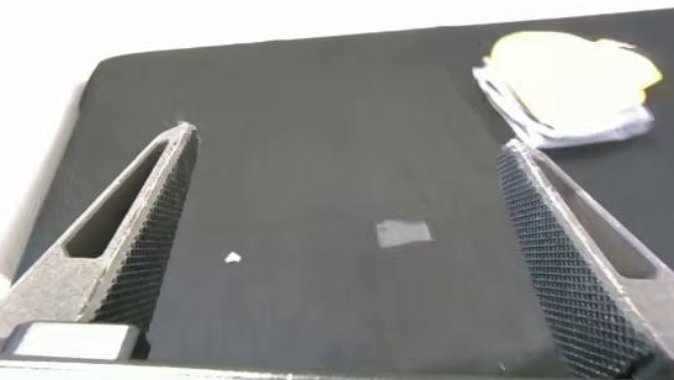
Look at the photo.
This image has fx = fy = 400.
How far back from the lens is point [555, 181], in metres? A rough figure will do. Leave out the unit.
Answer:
0.11
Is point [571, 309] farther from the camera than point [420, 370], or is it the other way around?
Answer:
point [420, 370]
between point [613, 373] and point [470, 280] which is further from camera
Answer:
point [470, 280]
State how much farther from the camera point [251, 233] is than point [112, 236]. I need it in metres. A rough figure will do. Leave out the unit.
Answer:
0.37
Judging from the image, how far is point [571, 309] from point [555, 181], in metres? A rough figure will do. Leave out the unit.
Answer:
0.03
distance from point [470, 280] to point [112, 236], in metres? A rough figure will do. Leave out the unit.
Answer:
0.40
